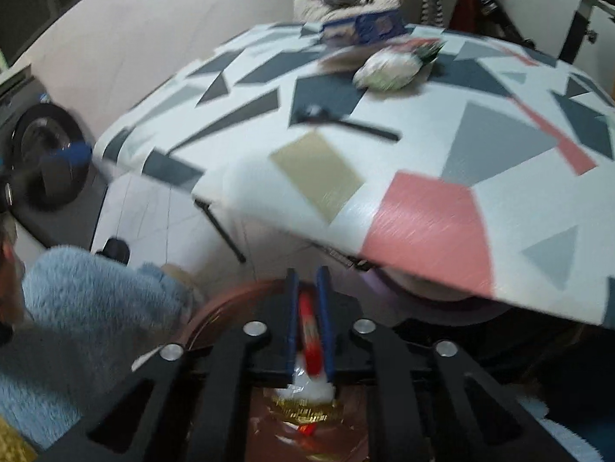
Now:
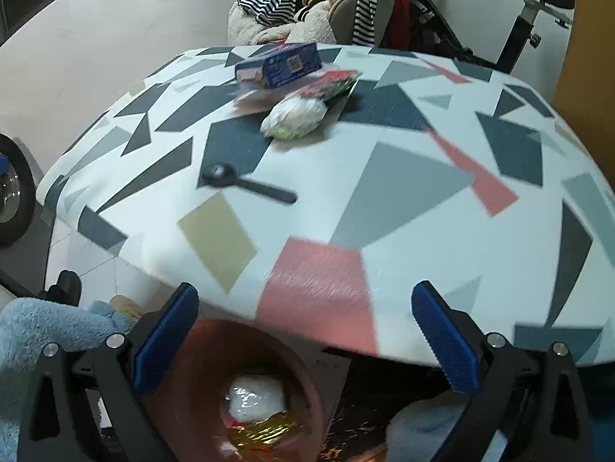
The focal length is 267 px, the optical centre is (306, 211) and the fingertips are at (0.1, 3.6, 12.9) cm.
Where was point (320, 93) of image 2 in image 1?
[412, 50]
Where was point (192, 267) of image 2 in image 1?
[286, 197]
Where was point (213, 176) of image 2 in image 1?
[309, 115]
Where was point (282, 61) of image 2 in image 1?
[371, 21]
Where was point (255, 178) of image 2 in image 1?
[353, 119]
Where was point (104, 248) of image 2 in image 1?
[175, 185]
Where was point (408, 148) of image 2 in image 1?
[497, 109]
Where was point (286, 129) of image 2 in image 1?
[382, 79]
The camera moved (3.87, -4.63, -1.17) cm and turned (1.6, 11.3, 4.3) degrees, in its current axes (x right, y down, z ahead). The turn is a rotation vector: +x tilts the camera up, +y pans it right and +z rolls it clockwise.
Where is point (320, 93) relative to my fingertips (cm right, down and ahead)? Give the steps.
Match in image 1: (412, 50)
Lens distortion: too large to triangulate
Depth ≈ 27.0 cm
Right of the camera ≈ 1.5 cm
Down from the camera ≈ -12.8 cm
From the fingertips = (right, down, depth) − fingertips = (1.5, -12.8, 27.0) − (0.1, 3.6, 12.9) = (1.4, -16.4, 14.1) cm
Between the fingers? no
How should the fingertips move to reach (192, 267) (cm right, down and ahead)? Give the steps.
Match in image 1: (286, 197)
Lens distortion: too large to triangulate
Depth ≈ 19.3 cm
Right of the camera ≈ -9.0 cm
Down from the camera ≈ 4.4 cm
From the fingertips = (right, down, depth) − fingertips = (-9.0, 4.4, 19.3) − (0.1, 3.6, 12.9) = (-9.1, 0.8, 6.4) cm
Between the fingers? no
